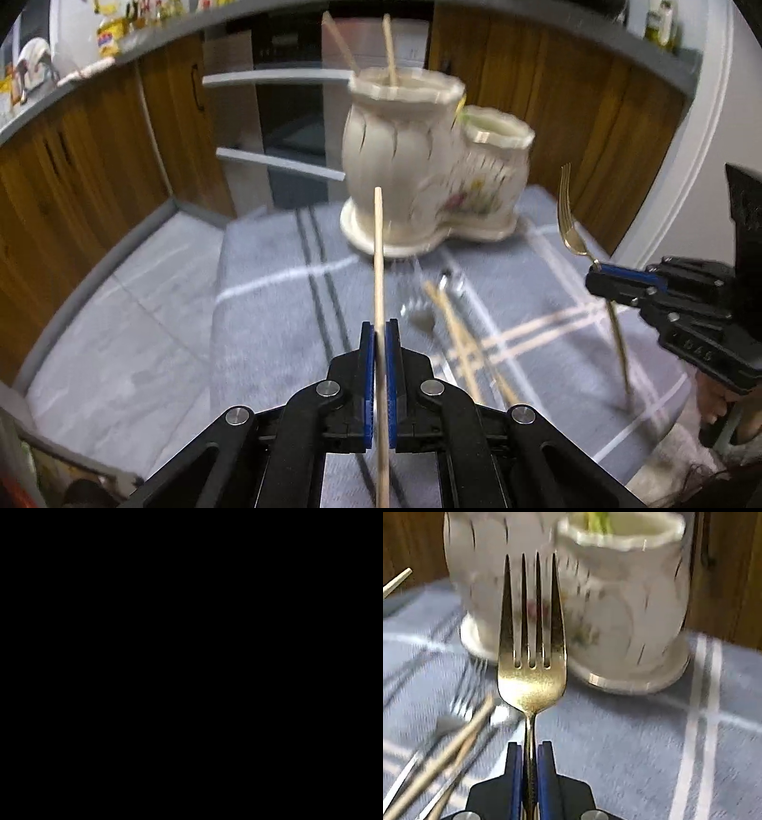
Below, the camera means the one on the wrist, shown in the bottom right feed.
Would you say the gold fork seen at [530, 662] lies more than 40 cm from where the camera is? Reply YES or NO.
NO
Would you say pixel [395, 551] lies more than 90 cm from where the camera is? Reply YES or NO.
YES
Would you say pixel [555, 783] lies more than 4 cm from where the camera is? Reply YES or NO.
YES
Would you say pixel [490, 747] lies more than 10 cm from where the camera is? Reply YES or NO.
YES
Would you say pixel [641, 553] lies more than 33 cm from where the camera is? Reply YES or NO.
NO
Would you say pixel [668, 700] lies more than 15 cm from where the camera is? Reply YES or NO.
YES
